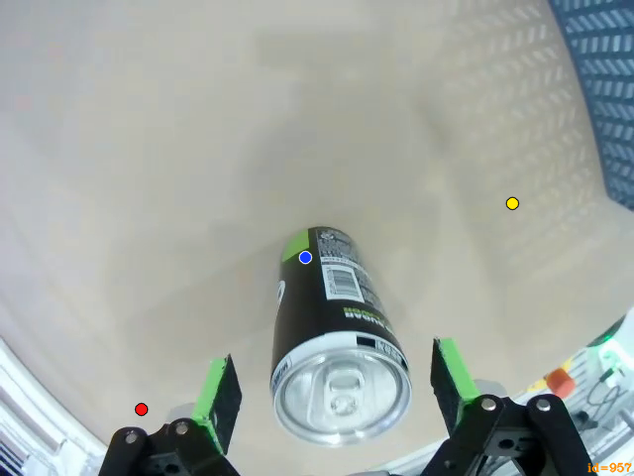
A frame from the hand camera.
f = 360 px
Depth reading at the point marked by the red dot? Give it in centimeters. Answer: 30.0 cm.
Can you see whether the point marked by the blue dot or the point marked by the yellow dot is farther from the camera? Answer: The point marked by the yellow dot.
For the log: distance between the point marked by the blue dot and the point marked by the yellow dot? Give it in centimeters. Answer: 16.6 cm.
